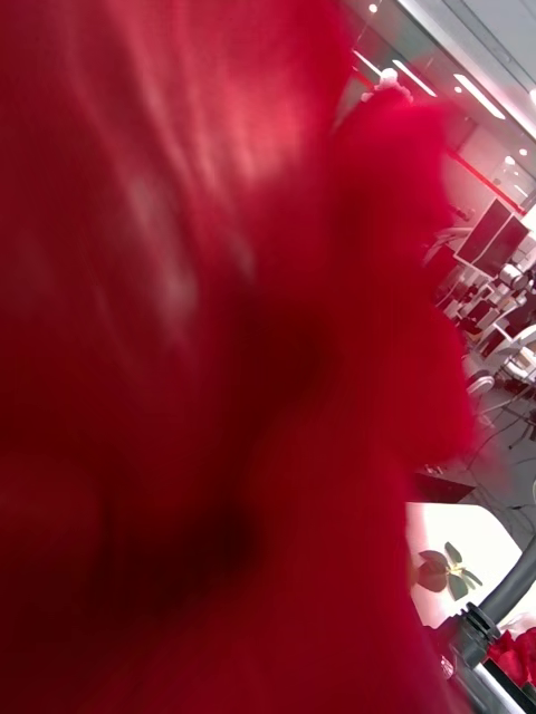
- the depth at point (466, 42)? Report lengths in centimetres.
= 404.5
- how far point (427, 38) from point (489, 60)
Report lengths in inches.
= 24.4
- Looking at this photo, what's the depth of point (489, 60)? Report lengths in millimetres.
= 4057
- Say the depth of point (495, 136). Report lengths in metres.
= 4.295
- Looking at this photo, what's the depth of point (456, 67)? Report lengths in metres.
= 4.120
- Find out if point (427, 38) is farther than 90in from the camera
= yes
